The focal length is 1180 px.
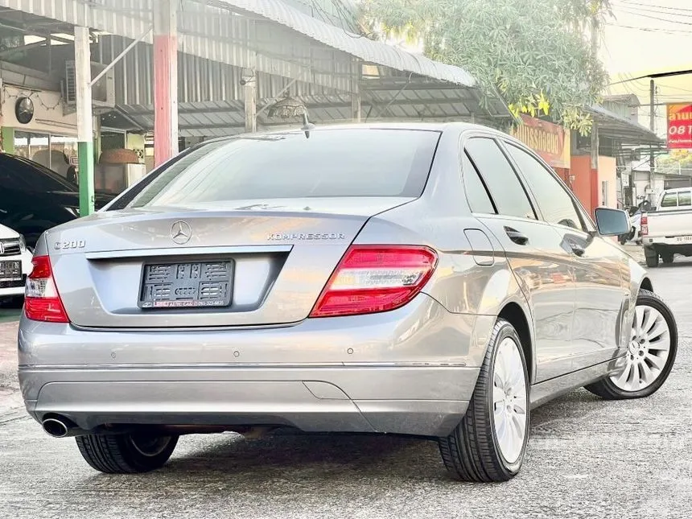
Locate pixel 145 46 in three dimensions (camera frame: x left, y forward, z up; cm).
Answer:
(351, 2069, 373)

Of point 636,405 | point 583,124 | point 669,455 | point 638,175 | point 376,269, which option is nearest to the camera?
point 376,269

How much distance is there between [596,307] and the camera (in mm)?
6270

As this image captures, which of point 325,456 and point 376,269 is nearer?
point 376,269

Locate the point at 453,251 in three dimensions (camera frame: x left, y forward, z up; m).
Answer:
(-0.41, 4.54, 0.03)

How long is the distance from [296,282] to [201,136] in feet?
86.7

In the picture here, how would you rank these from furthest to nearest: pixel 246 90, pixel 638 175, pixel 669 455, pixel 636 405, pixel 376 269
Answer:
1. pixel 638 175
2. pixel 246 90
3. pixel 636 405
4. pixel 669 455
5. pixel 376 269

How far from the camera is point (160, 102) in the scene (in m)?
13.9

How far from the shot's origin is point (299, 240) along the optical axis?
4.34 m

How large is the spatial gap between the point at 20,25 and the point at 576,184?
32643mm

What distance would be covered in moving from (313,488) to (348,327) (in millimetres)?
970

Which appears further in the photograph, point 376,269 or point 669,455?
point 669,455

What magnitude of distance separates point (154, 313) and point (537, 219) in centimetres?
221

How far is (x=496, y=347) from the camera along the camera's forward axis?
4738mm

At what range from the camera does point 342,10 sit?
28391 mm

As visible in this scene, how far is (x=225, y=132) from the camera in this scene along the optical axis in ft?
97.5

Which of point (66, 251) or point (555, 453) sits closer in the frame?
point (66, 251)

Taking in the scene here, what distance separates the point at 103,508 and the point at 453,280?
1649mm

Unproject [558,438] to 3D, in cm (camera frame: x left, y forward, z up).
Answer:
(-107, 595, -90)

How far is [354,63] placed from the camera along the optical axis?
21547 millimetres

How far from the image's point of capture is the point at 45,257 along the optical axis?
4734mm

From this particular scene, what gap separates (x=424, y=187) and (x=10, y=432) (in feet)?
10.7

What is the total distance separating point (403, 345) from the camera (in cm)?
427
